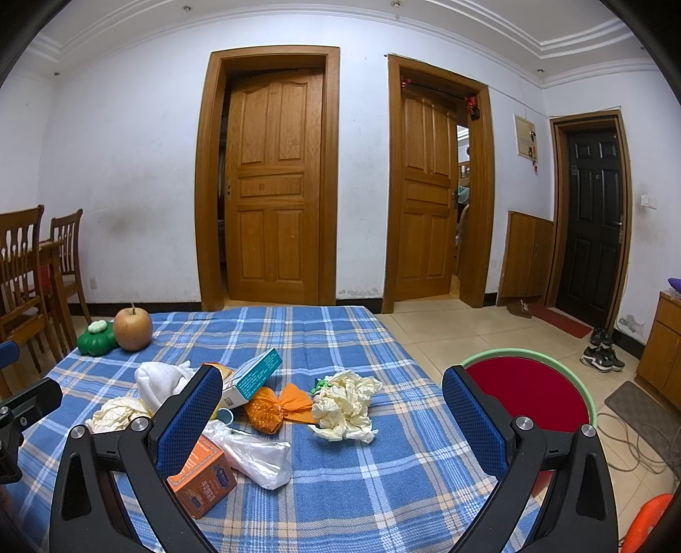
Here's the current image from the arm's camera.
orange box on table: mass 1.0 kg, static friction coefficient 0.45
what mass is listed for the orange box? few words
1.0 kg

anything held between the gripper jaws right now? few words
no, nothing held

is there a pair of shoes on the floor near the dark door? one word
yes

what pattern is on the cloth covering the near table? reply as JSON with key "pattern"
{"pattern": "plaid"}

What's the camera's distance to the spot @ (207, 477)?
12.0 cm from the camera.

